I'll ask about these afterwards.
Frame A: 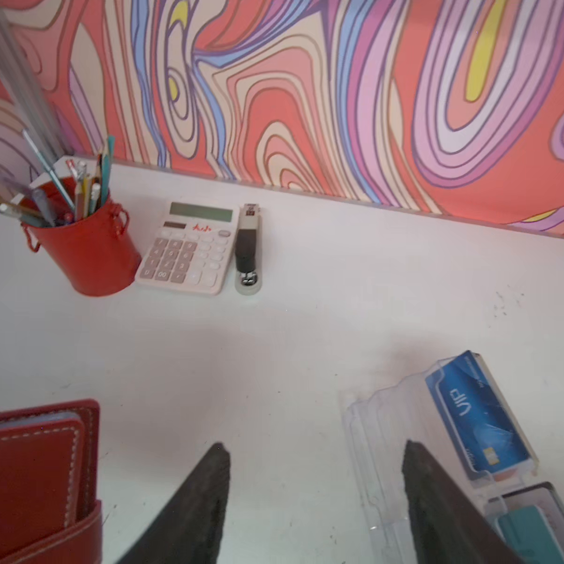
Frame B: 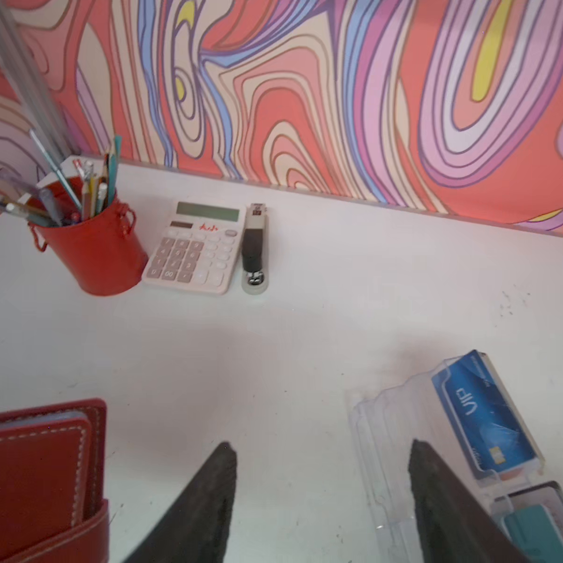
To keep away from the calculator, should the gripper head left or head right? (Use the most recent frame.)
right

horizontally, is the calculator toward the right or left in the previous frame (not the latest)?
left

